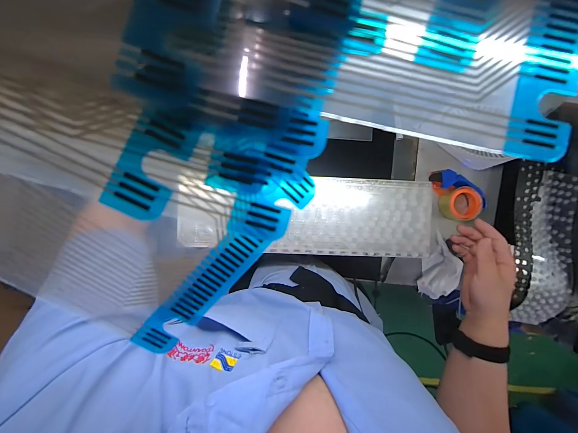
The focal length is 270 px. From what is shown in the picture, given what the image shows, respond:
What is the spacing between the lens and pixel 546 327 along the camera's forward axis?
1192 millimetres

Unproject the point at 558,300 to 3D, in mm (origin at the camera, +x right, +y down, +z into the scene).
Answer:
(680, 212, 672)

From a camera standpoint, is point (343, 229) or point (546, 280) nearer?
point (343, 229)

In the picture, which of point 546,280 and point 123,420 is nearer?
point 123,420

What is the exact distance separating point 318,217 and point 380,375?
23.5 cm

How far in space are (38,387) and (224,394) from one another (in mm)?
120

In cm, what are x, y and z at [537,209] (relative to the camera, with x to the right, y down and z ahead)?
(64.4, -1.8, 69.0)

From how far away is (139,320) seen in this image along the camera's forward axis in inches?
10.00

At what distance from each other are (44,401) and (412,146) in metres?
0.784

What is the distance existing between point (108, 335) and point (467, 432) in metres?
0.507

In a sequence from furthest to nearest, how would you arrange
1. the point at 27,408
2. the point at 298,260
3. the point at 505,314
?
1. the point at 298,260
2. the point at 505,314
3. the point at 27,408

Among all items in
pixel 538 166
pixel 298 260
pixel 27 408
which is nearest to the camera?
pixel 27 408

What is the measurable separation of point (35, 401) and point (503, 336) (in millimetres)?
534

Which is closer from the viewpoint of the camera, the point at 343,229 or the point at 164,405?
the point at 164,405

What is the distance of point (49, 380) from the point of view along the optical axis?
0.178 meters

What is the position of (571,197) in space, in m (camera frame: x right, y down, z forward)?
(0.739, -0.049, 0.697)

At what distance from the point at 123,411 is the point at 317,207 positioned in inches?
13.46

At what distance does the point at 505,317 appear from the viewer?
394 millimetres

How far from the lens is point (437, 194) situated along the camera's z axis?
27.60 inches

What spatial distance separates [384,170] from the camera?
70.2 cm

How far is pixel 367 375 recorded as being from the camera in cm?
27.9

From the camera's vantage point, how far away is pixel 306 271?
0.459 meters

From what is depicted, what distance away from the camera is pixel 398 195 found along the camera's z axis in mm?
455
